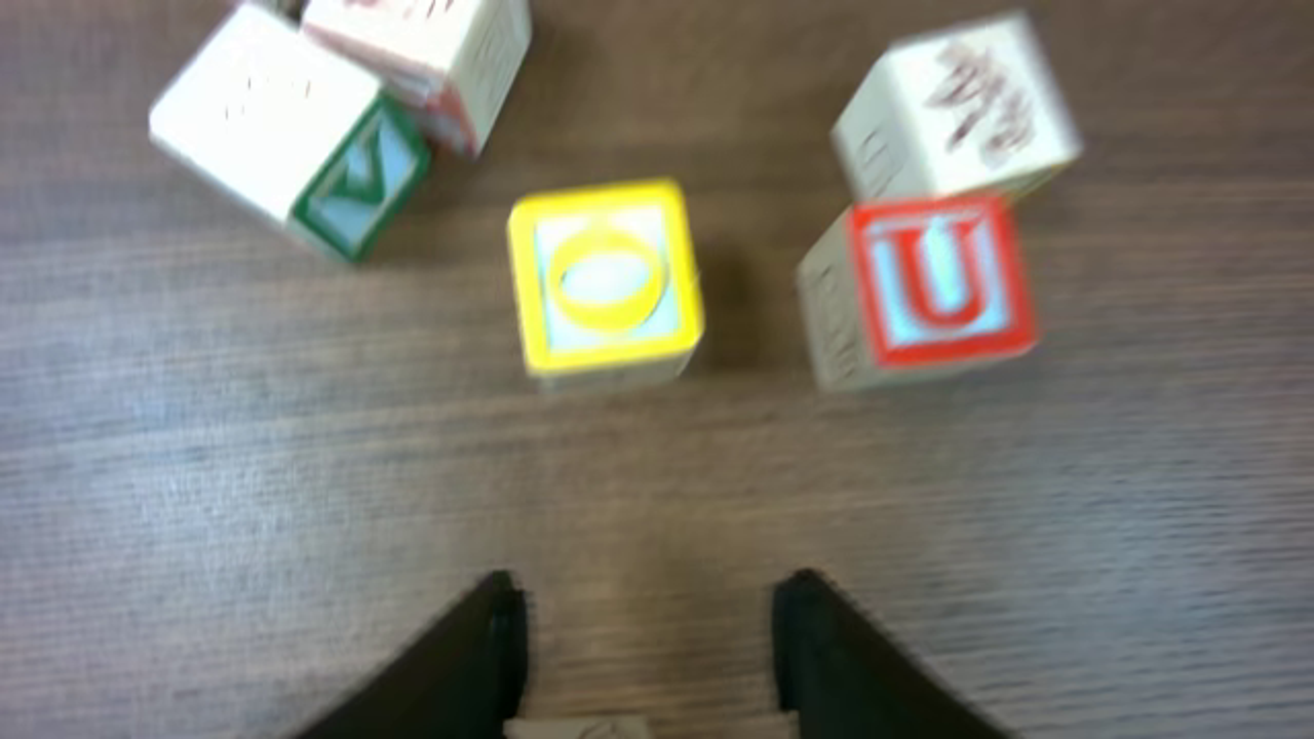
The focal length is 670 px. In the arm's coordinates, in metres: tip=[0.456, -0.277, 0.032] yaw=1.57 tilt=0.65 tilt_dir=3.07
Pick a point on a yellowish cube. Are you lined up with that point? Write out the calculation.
Yellowish cube: pixel (608, 298)
Spot straight below the gripper: (641, 575)
Error right in the image ≈ -0.007 m
Error up in the image ≈ 0.048 m
Image right, in the arm's axes = (cos(yaw), sin(yaw)) = (cos(1.57), sin(1.57)) = (0.001, 1.000)
Image up, in the arm's axes = (-sin(yaw), cos(yaw)) = (-1.000, 0.001)
Move = error right * image right + error up * image up = -0.007 * (0.001, 1.000) + 0.048 * (-1.000, 0.001) = (-0.048, -0.007) m
Goal = tip + move = (0.456, -0.277) + (-0.048, -0.007) = (0.408, -0.284) m
Distance to move = sqrt((-0.048)^2 + (-0.007)^2) = 0.049 m
Lined up (within 0.02 m)? 0.049 >= 0.02, so no
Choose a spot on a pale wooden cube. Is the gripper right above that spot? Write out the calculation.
Pale wooden cube: pixel (955, 126)
Spot straight below the gripper: (641, 575)
Error right in the image ≈ 0.056 m
Error up in the image ≈ 0.083 m
Image right, in the arm's axes = (cos(yaw), sin(yaw)) = (cos(1.57), sin(1.57)) = (0.001, 1.000)
Image up, in the arm's axes = (-sin(yaw), cos(yaw)) = (-1.000, 0.001)
Move = error right * image right + error up * image up = 0.056 * (0.001, 1.000) + 0.083 * (-1.000, 0.001) = (-0.083, 0.056) m
Goal = tip + move = (0.456, -0.277) + (-0.083, 0.056) = (0.373, -0.221) m
Distance to move = sqrt((-0.083)^2 + 0.056^2) = 0.100 m
Lined up (within 0.02 m)? 0.100 >= 0.02, so no
